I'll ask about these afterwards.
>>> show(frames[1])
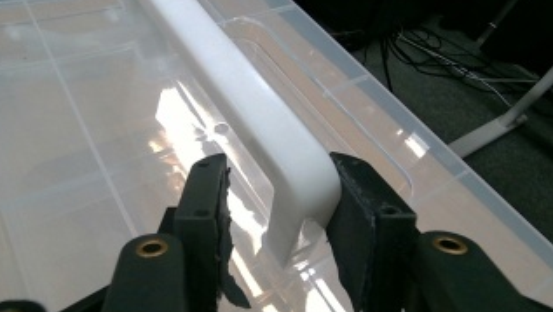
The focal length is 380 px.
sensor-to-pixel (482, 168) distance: 1.4m
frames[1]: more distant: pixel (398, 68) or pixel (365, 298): pixel (398, 68)
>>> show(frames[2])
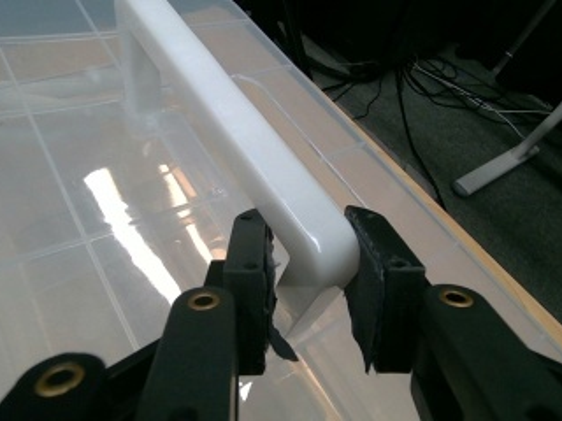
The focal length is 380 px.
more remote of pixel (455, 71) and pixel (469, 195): pixel (455, 71)
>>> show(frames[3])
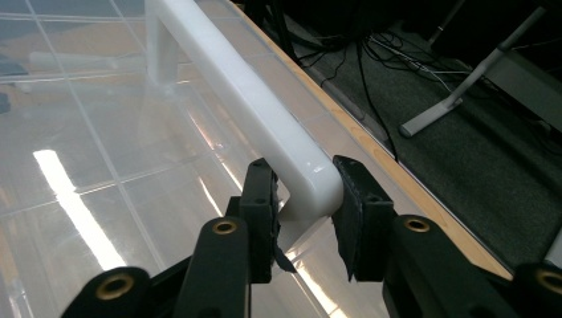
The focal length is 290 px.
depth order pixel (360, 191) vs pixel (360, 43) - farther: pixel (360, 43)
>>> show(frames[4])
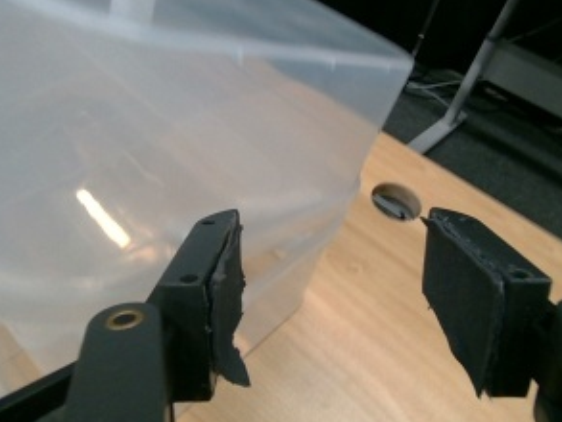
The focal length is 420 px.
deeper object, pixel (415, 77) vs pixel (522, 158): pixel (415, 77)
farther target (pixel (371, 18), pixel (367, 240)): pixel (371, 18)
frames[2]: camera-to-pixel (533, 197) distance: 1.5m
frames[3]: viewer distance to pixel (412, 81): 1.6m
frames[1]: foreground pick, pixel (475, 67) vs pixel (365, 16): pixel (365, 16)
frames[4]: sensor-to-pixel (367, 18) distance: 2.0m
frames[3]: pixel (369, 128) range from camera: 1.4m
